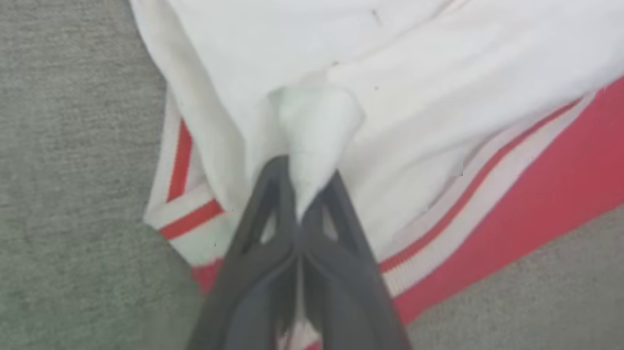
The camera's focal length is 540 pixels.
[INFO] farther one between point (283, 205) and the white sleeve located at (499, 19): the white sleeve located at (499, 19)
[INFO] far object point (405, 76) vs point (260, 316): point (405, 76)
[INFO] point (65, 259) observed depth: 127 mm
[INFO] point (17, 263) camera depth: 124 mm
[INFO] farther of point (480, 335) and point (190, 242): point (480, 335)
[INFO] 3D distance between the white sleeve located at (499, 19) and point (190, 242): 95 mm
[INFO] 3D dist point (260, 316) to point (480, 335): 119 mm
